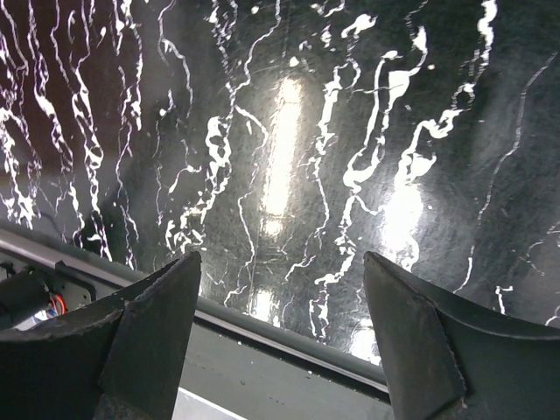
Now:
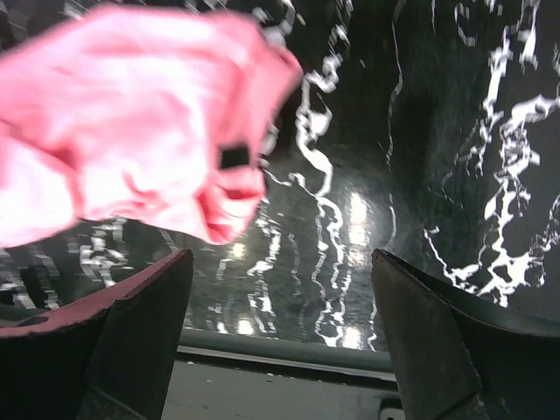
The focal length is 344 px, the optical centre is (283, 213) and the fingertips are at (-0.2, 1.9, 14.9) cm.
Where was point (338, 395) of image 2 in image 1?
[368, 406]
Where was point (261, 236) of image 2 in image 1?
[336, 253]
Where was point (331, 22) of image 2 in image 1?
[461, 79]
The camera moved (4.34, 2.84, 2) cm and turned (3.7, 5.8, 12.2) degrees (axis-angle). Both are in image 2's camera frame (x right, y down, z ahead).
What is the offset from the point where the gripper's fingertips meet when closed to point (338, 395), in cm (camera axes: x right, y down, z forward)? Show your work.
Match in image 1: (368, 406)
Lens distortion: small
With the camera's turn undone = (368, 406) rotated by (-3.7, -5.8, -12.2) degrees = (376, 411)
Disparity in x = 376 − 338 = 38 px
Pixels from centre = 376 − 283 = 93 px
Depth = (focal length × move right − pixels from centre × move ahead) / disparity = (344 × 4.34 − 93 × 2) / 38 = (1492.96 − 186) / 38 = 1306.96 / 38 = 34.4 cm
Right of the camera = (x − centre x) × depth / focal length = (338 − 283) × 34.4 / 344 = 5.5 cm
Down from the camera = (y − centre y) × depth / focal length = (395 − 213) × 34.4 / 344 = 18.2 cm
Offset = (right, down, depth) − fingertips = (5.5, 18.2, 34.4) − (-0.2, 1.9, 14.9) = (5.7, 16.3, 19.5) cm
Between the fingers? no
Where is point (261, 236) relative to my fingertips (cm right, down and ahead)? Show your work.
Match in image 1: (336, 253)
Lens distortion: small
With the camera's turn undone = (336, 253) rotated by (-3.7, -5.8, -12.2) degrees = (311, 267)
Disparity in x = 311 − 261 = 50 px
Pixels from centre = 311 − 283 = 28 px
Depth = (focal length × move right − pixels from centre × move ahead) / disparity = (344 × 4.34 − 28 × 2) / 50 = (1492.96 − 56) / 50 = 1436.96 / 50 = 28.7 cm
Right of the camera = (x − centre x) × depth / focal length = (261 − 283) × 28.7 / 344 = -1.8 cm
Down from the camera = (y − centre y) × depth / focal length = (236 − 213) × 28.7 / 344 = 1.9 cm
Offset = (right, down, depth) − fingertips = (-1.8, 1.9, 28.7) − (-0.2, 1.9, 14.9) = (-1.6, 0.0, 13.8) cm
Between the fingers? no
